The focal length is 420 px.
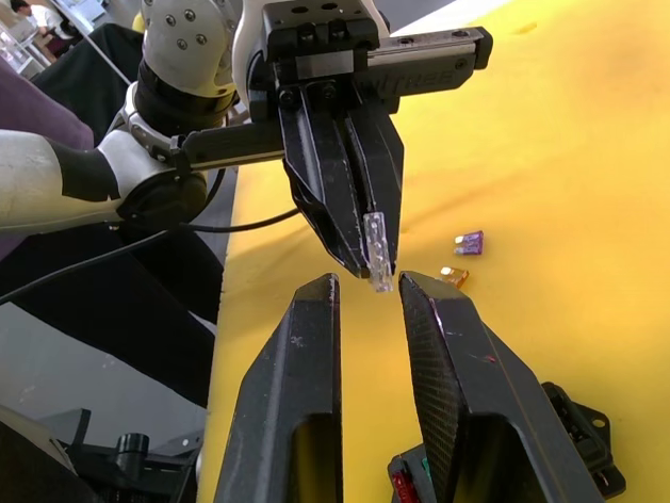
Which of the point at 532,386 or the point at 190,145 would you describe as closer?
the point at 532,386

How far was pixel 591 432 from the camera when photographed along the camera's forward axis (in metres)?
0.169

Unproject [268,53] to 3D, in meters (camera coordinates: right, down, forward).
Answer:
(-0.021, -0.064, 0.133)

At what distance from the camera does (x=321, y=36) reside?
133mm

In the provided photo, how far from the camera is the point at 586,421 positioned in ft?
0.568

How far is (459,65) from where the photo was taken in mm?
156

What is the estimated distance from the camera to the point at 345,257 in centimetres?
11.1

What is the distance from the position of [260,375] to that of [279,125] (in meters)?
0.127

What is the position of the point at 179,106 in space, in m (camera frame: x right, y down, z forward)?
(-0.096, -0.090, 0.253)

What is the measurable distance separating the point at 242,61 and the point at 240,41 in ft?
0.034

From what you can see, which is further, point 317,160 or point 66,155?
point 66,155

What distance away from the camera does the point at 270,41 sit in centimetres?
13.0

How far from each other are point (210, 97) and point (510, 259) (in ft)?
0.685

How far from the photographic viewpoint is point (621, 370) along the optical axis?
194mm

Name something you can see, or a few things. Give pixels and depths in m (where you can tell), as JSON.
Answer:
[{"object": "clear-grey fuse", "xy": [379, 248]}, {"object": "orange fuse", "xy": [454, 277]}, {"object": "purple fuse", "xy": [469, 242], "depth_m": 0.277}]

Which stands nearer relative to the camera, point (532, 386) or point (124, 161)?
point (532, 386)

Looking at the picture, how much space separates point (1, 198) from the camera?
239 millimetres

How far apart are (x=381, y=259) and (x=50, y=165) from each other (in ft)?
0.825
